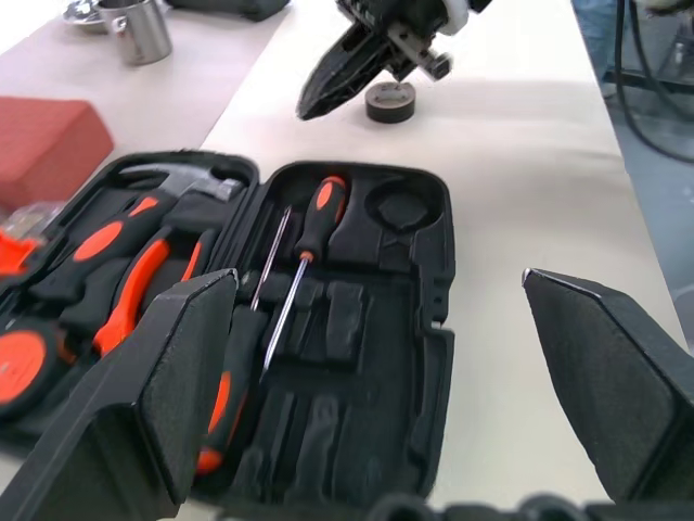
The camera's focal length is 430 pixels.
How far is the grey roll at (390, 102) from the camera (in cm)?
40.4
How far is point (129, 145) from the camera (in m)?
0.421
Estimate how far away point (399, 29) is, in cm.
27.7
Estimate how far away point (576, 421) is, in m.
0.082
